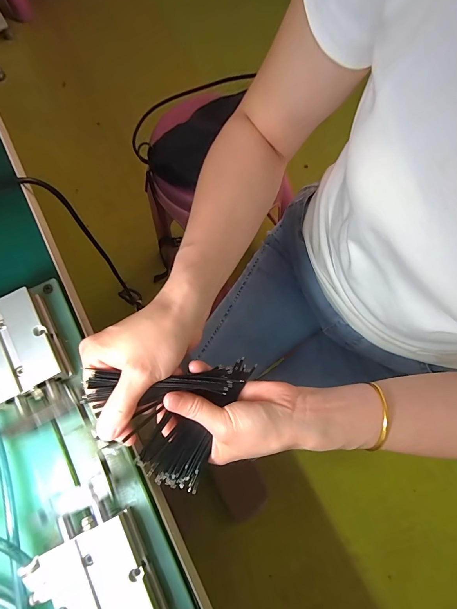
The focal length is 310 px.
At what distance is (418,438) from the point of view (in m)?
0.23

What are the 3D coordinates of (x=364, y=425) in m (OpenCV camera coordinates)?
(0.107, 0.097, 0.230)

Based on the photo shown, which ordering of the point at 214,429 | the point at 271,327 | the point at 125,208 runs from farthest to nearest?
the point at 125,208, the point at 271,327, the point at 214,429

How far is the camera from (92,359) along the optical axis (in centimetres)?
21.3

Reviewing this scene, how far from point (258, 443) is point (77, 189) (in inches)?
49.75

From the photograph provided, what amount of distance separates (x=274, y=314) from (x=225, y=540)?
2.428 ft

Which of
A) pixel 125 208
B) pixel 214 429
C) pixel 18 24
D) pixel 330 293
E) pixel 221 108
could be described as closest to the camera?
pixel 214 429

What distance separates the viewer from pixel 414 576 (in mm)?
752

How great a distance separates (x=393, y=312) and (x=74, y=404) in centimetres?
30.3

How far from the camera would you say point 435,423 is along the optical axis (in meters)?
0.24

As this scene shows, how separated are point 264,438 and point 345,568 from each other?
2.988 ft

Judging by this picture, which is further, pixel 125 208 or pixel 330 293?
pixel 125 208

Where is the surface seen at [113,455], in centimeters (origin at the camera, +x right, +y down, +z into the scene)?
(-8.3, 11.2, 21.1)

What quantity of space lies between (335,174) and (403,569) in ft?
3.43

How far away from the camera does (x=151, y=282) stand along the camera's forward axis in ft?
3.62

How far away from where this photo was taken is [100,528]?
0.18 m

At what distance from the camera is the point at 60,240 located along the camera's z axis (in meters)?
0.84

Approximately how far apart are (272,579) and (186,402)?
892 millimetres

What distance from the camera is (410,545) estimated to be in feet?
2.56

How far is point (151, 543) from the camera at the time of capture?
0.624 ft

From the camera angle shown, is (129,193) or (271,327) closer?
(271,327)

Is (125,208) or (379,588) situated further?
(125,208)

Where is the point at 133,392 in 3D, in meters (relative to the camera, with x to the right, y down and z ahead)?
(-0.062, 0.060, 0.198)
